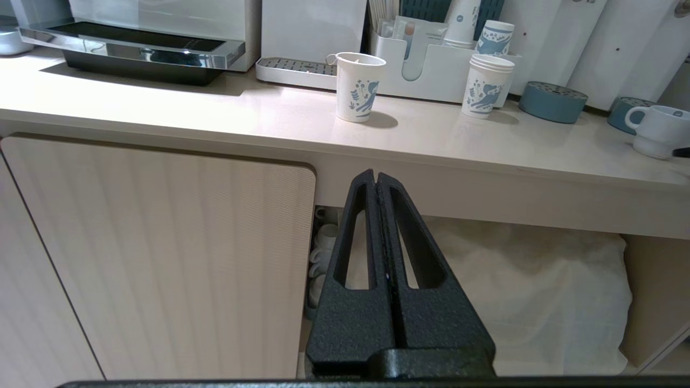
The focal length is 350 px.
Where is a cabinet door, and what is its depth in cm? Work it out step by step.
Pixel: (161, 254)
Opposite edges: (50, 255), (302, 282)
Size in the image = sqrt((302 - 50)^2 + (282 - 255)^2) = 253 px
Physical size ≈ 40.2 cm
Distance = focal length * physical size / size in the image = 350 * 40.2 / 253 = 55.6 cm
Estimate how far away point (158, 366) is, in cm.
73.2
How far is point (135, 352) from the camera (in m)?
0.703
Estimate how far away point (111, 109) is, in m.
0.470
